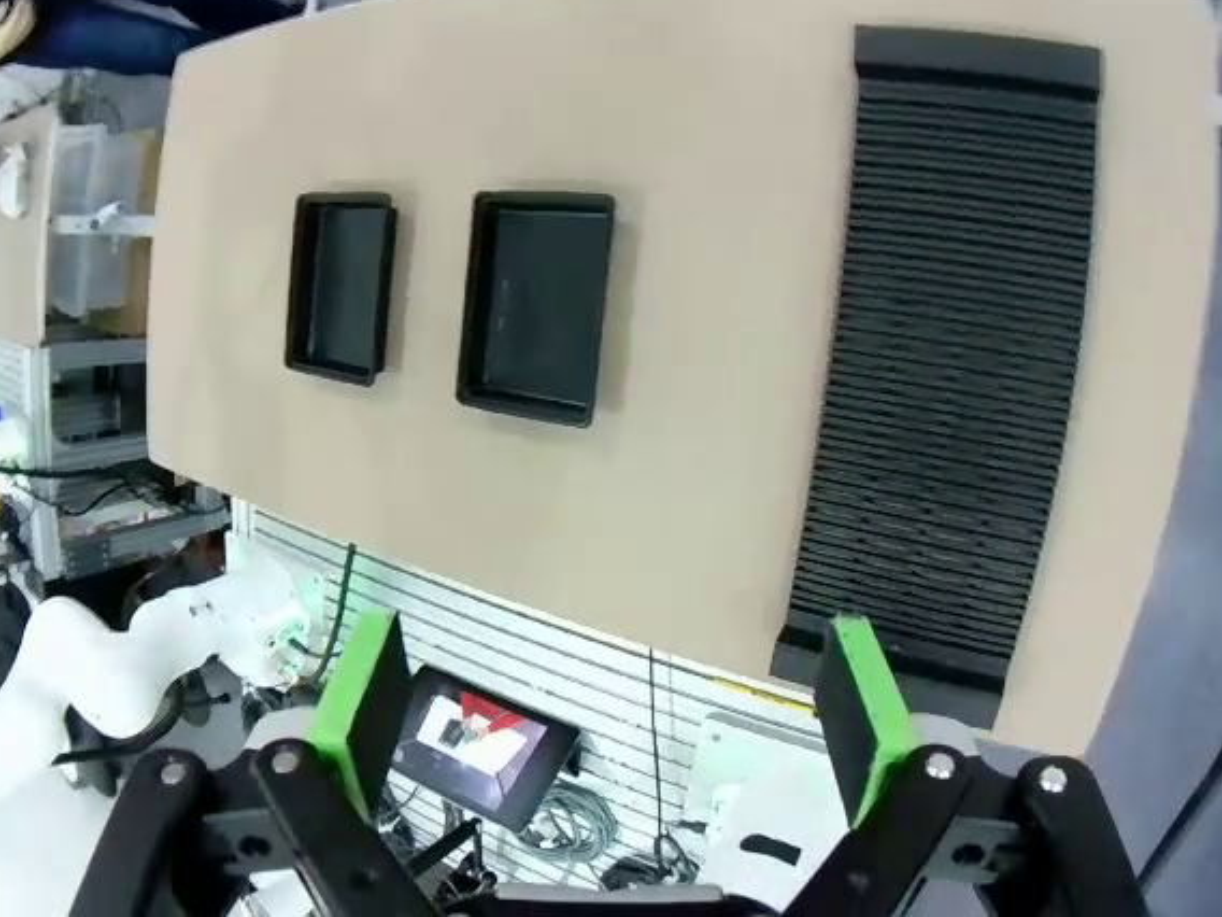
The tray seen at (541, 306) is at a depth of 67 centimetres.
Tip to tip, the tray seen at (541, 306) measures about 19 centimetres.
